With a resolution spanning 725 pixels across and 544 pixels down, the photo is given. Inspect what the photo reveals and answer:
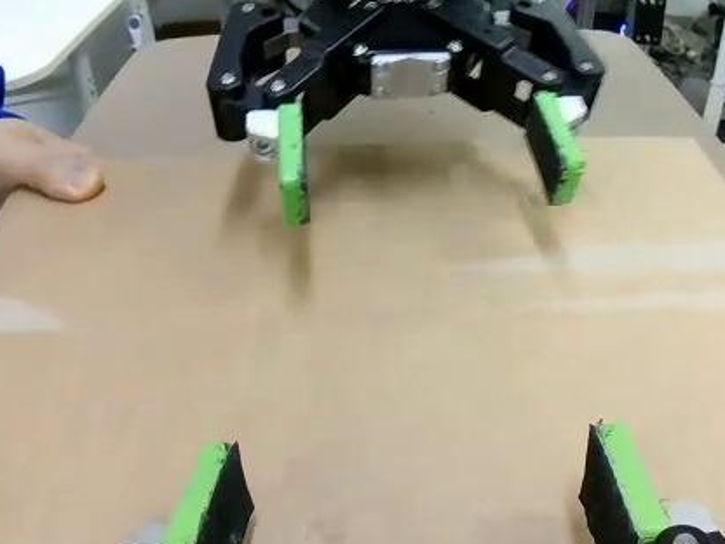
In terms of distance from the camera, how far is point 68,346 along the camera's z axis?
0.674 ft

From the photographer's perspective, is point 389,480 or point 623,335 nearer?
point 389,480

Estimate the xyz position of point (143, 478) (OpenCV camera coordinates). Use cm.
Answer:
(-6.2, 5.9, 16.7)

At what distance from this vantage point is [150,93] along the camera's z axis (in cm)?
59.6

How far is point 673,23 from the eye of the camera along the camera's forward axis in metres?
3.114

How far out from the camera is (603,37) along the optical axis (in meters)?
0.675

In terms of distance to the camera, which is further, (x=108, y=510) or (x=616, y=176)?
(x=616, y=176)

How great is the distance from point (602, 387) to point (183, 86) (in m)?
0.536

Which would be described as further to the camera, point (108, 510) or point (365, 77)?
point (365, 77)

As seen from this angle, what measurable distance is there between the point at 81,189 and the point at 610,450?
244mm

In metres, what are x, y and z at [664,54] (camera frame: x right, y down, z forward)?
(1.513, -1.078, 2.790)

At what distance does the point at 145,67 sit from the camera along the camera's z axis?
650 millimetres

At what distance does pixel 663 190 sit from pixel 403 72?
12.7 centimetres

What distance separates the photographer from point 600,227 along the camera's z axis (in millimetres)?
241

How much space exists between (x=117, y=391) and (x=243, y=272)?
0.065 metres

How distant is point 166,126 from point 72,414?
1.328 ft

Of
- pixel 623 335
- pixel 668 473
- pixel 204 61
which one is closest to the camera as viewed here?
pixel 668 473

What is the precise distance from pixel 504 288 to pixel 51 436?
0.159 metres

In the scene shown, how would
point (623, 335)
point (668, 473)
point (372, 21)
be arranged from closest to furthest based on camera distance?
point (668, 473) → point (623, 335) → point (372, 21)

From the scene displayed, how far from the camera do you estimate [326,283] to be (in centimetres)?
22.4

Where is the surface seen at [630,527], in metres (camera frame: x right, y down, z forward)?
(0.048, 0.046, 0.100)

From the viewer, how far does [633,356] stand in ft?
0.628

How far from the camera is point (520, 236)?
238 millimetres
